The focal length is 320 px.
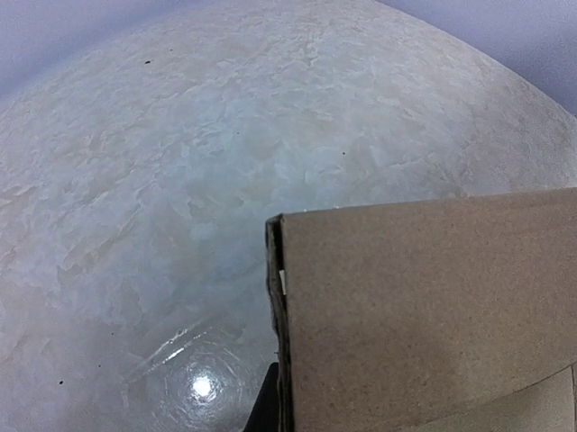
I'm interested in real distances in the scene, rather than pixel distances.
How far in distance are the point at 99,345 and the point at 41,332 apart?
0.05 meters

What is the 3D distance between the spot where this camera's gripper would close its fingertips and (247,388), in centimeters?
7.8

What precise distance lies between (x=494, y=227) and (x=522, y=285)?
0.02m

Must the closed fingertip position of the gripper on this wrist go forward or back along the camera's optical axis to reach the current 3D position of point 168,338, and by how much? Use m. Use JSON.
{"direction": "forward", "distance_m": 0.072}

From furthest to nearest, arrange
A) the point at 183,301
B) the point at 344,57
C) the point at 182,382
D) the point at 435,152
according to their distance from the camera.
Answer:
the point at 344,57, the point at 435,152, the point at 183,301, the point at 182,382

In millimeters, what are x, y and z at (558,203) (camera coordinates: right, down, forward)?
(79, -4, 70)

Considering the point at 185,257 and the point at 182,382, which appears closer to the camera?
the point at 182,382

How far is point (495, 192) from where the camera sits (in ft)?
0.81

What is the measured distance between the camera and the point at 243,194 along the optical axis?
0.23 meters

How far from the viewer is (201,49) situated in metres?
0.35

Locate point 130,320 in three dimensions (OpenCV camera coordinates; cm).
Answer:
(-9.7, 6.3, 17.0)

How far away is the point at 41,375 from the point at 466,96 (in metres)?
0.49

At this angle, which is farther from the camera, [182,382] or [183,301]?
[183,301]

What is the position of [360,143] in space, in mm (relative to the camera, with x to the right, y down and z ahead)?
(61, -63, 264)

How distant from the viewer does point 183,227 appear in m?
0.21

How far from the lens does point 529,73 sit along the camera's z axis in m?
0.42

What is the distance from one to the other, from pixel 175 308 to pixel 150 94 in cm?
22.7

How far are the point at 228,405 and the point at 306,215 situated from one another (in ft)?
0.44

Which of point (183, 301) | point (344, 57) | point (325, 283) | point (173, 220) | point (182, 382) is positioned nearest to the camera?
point (325, 283)

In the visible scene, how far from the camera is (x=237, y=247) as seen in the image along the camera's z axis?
203 mm

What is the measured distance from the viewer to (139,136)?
10.10 inches

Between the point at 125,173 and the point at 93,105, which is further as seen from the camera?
the point at 93,105

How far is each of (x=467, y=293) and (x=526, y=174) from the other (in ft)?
0.98

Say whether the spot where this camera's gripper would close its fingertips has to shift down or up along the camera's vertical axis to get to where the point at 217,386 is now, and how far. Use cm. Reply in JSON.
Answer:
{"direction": "down", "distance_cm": 4.2}

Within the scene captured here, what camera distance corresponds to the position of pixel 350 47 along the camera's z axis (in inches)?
14.63

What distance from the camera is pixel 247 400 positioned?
15.1cm

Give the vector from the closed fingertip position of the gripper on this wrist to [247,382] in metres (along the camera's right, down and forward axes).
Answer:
(-0.024, 0.040, 0.062)
